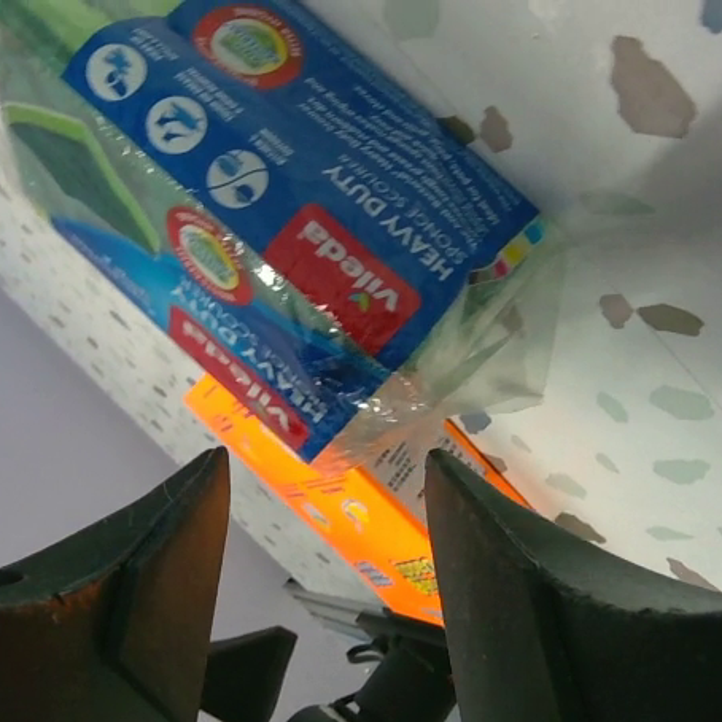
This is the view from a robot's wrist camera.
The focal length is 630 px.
What's the horizontal offset of the orange pack from the tool tip in this view in centimeters? Positive means left.
-1.5
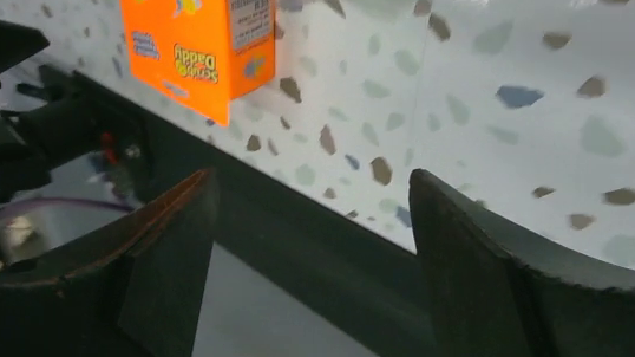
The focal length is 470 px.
What's the horizontal offset of the orange pack from the tool tip in this view in centimeters? Positive means left.
6.6
